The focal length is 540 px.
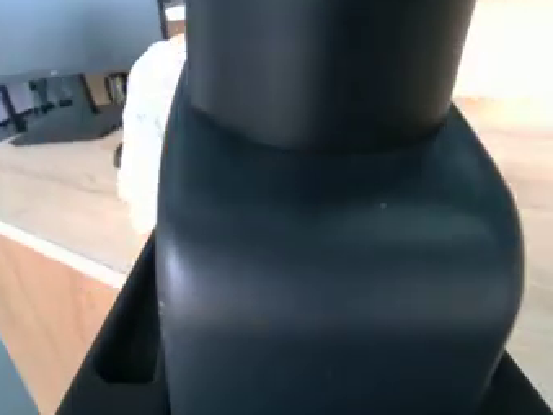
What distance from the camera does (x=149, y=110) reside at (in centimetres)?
66.7

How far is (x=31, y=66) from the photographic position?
3.634 ft

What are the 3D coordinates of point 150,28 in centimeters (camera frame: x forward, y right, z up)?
(91.8, -21.5, 30.3)

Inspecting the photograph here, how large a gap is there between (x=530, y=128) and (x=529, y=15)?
0.513 feet

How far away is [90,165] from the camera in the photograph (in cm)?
78.0

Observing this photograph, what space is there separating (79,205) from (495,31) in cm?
55.1

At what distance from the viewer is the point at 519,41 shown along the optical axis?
66.8 cm

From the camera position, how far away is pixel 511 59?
2.243ft

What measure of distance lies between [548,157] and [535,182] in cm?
5.1

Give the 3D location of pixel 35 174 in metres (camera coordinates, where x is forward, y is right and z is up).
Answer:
(0.808, -0.373, 0.051)

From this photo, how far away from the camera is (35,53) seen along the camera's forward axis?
1.10 meters

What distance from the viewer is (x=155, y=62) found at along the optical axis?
0.68 m

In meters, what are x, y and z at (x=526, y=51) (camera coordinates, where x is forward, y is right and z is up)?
(0.670, 0.297, 0.185)

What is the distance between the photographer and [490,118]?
63.4 cm

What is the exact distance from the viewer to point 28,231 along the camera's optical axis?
603 mm
